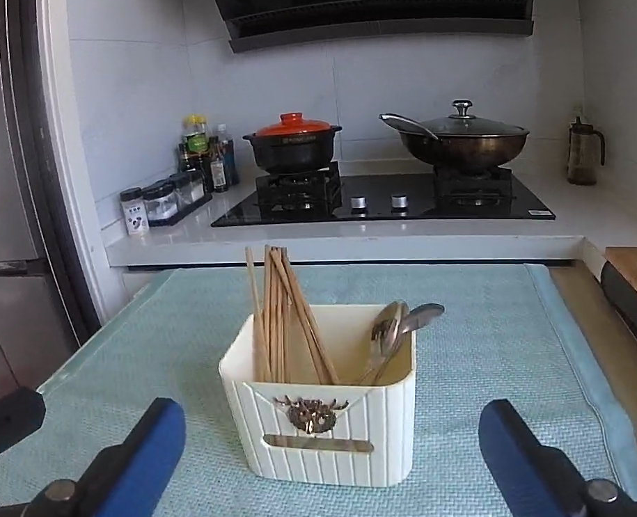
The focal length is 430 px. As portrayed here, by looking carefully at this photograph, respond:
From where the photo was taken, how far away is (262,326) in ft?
1.359

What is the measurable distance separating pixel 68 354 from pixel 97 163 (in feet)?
1.727

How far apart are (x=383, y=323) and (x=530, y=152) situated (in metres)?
1.046

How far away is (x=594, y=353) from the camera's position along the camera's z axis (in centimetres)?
47.1

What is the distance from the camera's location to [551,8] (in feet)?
3.225

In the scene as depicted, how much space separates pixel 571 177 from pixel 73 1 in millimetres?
1370

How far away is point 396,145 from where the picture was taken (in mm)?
1264

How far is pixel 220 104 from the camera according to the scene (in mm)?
1313

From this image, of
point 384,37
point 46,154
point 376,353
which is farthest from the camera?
point 384,37

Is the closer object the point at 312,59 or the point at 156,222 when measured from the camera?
the point at 156,222

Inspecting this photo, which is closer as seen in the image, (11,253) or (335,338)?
(335,338)

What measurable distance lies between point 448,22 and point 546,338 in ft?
2.968

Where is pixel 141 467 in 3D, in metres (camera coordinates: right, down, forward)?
(-0.044, 0.051, 0.090)

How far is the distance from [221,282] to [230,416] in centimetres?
37.7

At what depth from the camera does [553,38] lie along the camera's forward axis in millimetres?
1019

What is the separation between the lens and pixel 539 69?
106.7cm

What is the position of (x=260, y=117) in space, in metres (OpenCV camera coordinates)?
(-0.185, -0.452, 1.309)

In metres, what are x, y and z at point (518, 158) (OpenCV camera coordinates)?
(0.609, -0.312, 1.186)

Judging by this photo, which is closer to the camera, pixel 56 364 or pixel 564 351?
pixel 564 351

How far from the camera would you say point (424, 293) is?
0.673 meters

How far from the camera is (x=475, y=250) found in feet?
2.437

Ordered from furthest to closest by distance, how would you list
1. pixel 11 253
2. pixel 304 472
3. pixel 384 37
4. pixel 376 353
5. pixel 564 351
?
1. pixel 384 37
2. pixel 11 253
3. pixel 564 351
4. pixel 376 353
5. pixel 304 472

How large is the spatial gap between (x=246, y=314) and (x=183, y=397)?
0.677 ft
